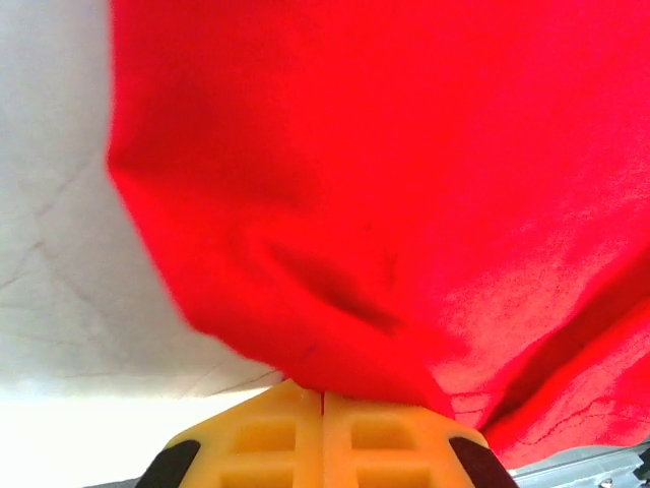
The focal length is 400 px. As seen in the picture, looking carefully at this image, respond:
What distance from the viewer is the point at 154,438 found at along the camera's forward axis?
0.096 m

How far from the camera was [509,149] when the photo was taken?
0.071 m

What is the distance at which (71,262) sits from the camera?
6.1cm

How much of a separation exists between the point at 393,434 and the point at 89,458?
2.88 inches

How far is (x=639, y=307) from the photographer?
0.110m

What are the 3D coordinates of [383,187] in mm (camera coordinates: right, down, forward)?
(11, -10, 68)

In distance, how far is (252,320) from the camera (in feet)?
0.241

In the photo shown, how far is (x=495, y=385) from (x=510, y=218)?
59mm

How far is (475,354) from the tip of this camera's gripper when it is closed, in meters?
0.040

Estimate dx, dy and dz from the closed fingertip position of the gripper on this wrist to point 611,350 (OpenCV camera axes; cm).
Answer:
(8.3, -0.5, 2.0)

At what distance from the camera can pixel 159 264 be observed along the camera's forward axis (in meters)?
0.066

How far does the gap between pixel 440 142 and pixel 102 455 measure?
0.336 ft

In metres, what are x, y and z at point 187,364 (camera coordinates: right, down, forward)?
(-0.028, 0.025, 0.083)

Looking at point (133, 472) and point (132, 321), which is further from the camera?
point (133, 472)

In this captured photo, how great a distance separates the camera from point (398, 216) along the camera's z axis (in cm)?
7.2

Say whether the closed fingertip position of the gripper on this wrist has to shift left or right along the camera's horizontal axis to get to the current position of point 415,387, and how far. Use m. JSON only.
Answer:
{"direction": "right", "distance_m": 0.018}

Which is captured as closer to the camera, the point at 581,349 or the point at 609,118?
the point at 609,118

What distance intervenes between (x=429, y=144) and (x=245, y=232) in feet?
0.110

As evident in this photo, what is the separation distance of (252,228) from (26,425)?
65 mm

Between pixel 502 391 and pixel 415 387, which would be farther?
pixel 502 391

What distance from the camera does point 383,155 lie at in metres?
0.065

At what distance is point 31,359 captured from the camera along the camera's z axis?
0.070 meters

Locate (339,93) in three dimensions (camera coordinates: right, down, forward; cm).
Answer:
(0.3, -2.2, 5.7)

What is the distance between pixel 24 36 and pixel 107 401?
0.069 m

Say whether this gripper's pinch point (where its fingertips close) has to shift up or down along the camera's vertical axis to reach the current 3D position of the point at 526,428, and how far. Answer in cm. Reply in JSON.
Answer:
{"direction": "down", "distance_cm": 2.3}
